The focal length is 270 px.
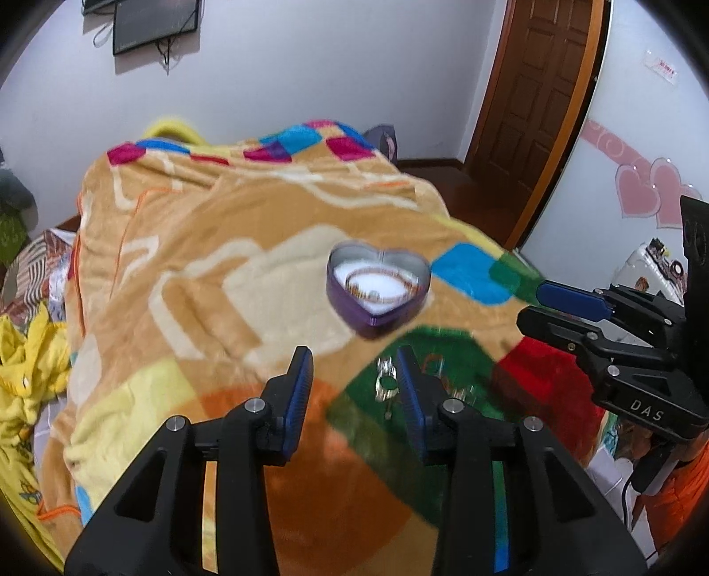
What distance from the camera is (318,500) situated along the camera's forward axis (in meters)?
0.12

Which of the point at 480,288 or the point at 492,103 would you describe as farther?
the point at 492,103

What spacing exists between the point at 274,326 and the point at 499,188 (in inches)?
81.92

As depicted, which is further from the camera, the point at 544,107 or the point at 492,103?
the point at 492,103

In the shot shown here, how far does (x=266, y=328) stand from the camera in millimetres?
232

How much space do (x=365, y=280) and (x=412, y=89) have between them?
1.71 metres

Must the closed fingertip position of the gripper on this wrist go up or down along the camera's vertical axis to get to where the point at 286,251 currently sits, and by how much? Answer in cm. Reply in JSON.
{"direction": "up", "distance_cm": 7.3}

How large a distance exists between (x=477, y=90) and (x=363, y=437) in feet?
7.59

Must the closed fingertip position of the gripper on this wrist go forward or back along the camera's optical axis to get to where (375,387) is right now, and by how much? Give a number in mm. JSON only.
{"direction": "forward", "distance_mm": 73}

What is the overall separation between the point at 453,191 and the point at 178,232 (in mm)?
1847

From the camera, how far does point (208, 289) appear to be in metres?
0.24

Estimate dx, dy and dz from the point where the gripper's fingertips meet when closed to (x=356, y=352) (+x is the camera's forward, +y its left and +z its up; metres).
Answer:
(0.093, -0.002, -0.021)

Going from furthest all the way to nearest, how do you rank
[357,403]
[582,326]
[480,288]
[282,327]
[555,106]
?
1. [555,106]
2. [480,288]
3. [282,327]
4. [357,403]
5. [582,326]

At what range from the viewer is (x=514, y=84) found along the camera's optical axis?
126.1 centimetres

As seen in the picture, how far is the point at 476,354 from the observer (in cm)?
22.6

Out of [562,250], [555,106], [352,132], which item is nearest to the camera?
[352,132]

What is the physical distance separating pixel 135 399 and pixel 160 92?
1.35m

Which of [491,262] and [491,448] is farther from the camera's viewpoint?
[491,262]

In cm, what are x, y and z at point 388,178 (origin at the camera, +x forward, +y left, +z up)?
(60.3, -7.9, 25.2)

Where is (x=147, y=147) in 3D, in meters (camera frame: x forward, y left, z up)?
(0.415, 0.463, 0.308)

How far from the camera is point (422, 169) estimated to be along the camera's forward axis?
76.19 inches

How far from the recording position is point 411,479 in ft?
0.48

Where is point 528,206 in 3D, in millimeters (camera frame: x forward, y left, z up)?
(1027, -794, 363)

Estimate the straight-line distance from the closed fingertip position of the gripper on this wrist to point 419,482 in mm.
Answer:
108

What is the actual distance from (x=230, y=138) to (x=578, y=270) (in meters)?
1.78

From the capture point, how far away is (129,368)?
170 millimetres

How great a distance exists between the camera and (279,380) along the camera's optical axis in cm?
9.4
